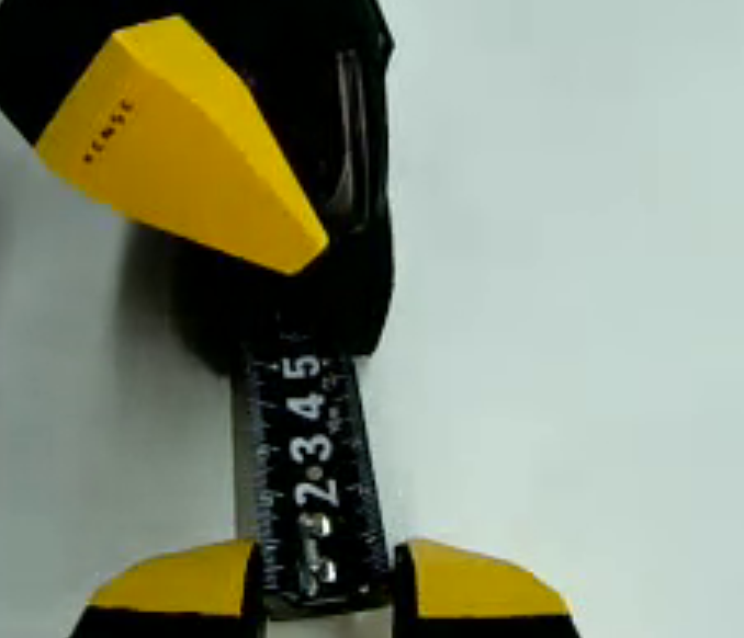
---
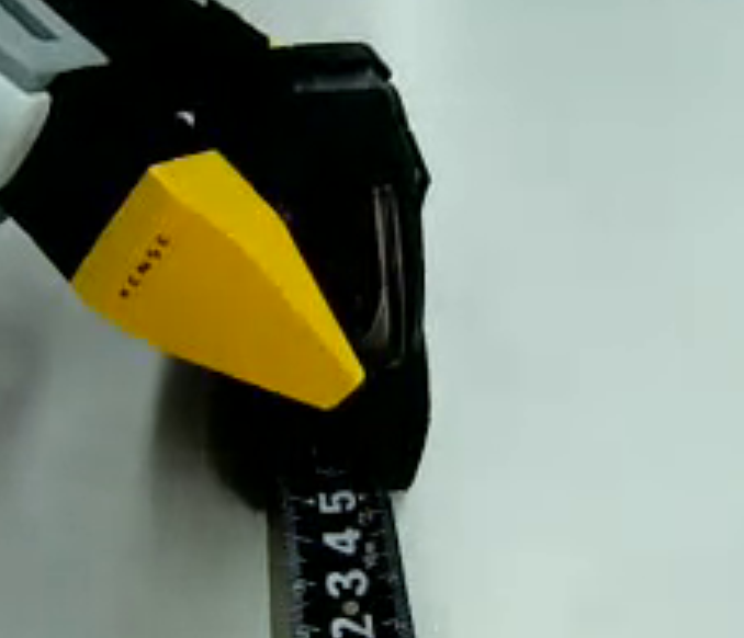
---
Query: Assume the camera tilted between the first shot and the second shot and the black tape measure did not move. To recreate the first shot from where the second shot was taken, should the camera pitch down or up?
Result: Down.
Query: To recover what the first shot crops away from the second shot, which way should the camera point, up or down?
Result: Up.
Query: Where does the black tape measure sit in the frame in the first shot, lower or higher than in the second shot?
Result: Higher.
